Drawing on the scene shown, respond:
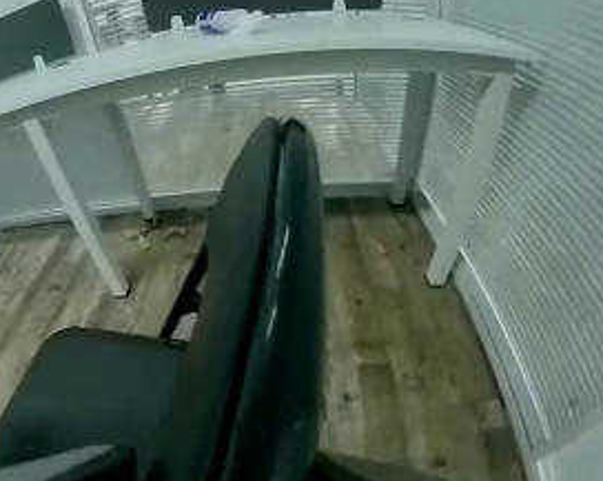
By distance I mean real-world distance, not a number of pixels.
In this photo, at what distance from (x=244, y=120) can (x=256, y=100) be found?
95mm

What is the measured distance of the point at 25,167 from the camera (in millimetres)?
1266

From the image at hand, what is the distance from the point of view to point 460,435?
2.492 feet

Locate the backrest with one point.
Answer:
(253, 322)

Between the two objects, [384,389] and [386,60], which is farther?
[384,389]

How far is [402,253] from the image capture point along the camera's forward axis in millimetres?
1277

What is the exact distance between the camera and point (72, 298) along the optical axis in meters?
1.065

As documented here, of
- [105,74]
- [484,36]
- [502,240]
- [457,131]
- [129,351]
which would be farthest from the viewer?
[457,131]

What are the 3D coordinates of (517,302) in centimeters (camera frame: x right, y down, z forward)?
(60.3, 15.1, 88.1)

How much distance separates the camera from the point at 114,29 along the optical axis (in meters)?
1.007

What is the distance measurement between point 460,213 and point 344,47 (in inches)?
21.91

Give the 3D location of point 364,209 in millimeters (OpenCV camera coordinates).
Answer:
(275, -136, 1494)

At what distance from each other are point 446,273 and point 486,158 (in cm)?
41.0

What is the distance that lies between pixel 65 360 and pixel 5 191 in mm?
1512

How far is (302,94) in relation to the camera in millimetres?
1302

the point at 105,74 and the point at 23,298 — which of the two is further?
the point at 23,298

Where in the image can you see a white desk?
(189, 65)

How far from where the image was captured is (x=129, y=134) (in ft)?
4.107

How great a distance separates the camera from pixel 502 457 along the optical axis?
713 mm
